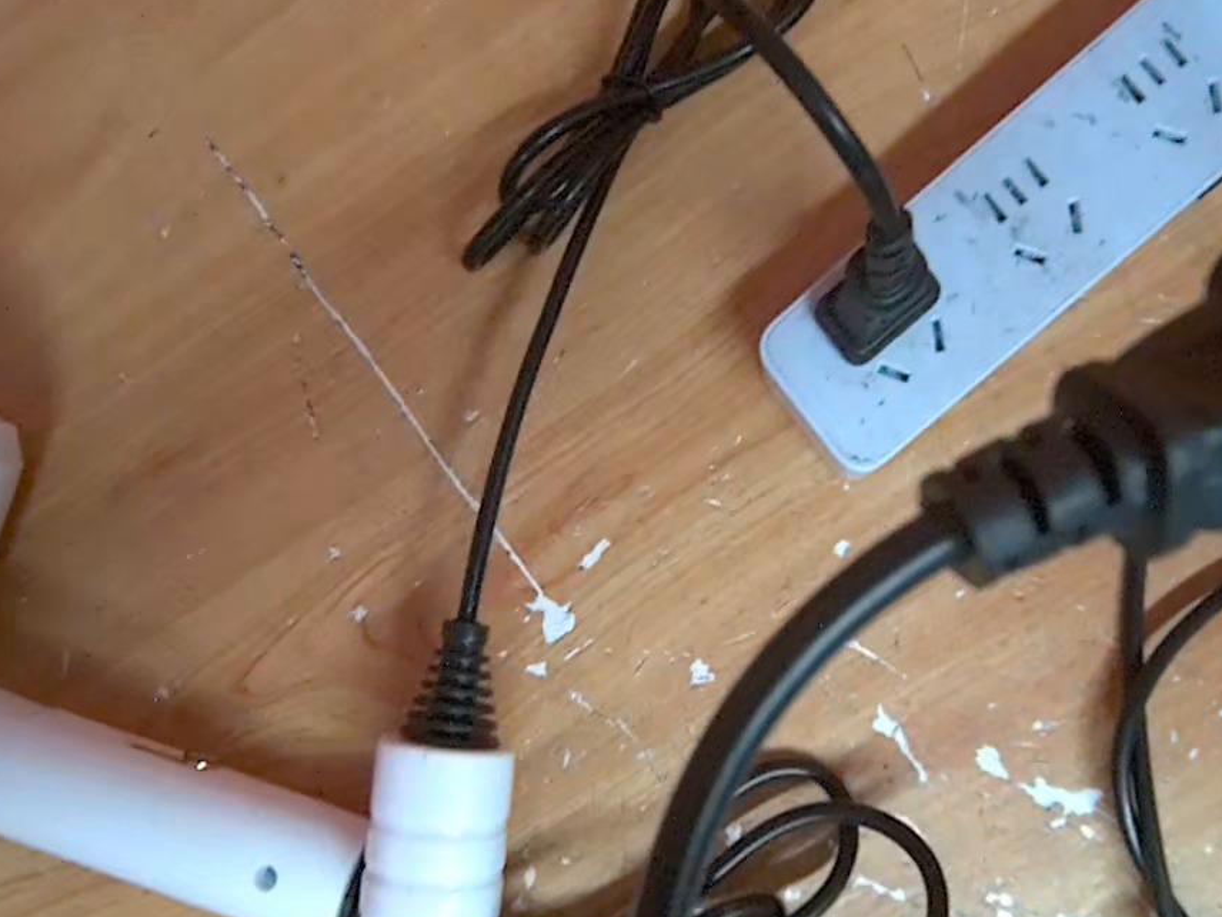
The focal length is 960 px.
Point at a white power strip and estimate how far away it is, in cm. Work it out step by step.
Location: (1195, 79)
Edges: (1087, 47), (1207, 189)
Span in pixels = sqrt((1207 - 1087)^2 + (189 - 47)^2) = 186 px
Real span ≈ 4.3 cm
Distance from the camera = focal length * real span / span in pixels = 960 * 4.3 / 186 = 22.2 cm
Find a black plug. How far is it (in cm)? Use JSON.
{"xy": [890, 287], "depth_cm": 22.5}
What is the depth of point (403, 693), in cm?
27.4
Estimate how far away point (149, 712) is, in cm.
28.4
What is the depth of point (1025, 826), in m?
0.251
